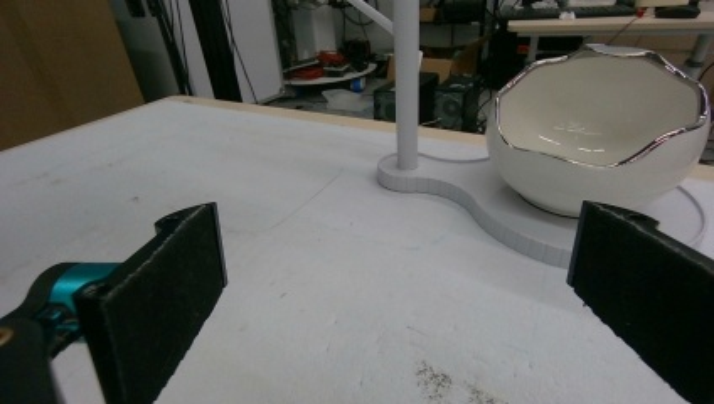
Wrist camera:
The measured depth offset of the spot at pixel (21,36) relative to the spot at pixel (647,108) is 0.989 m.
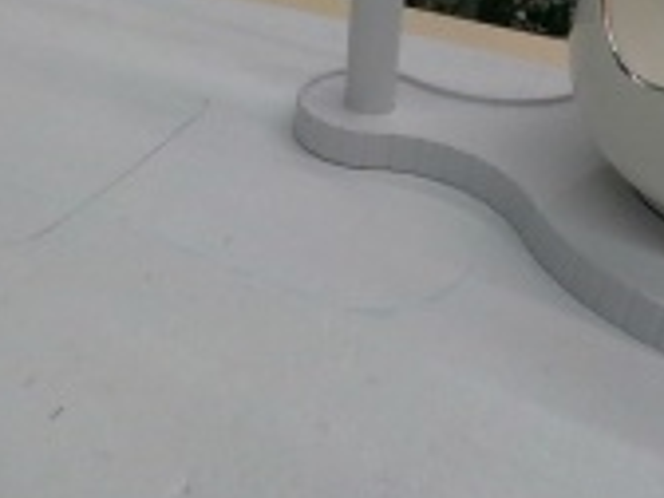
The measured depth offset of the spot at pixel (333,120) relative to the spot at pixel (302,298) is 0.060 m.
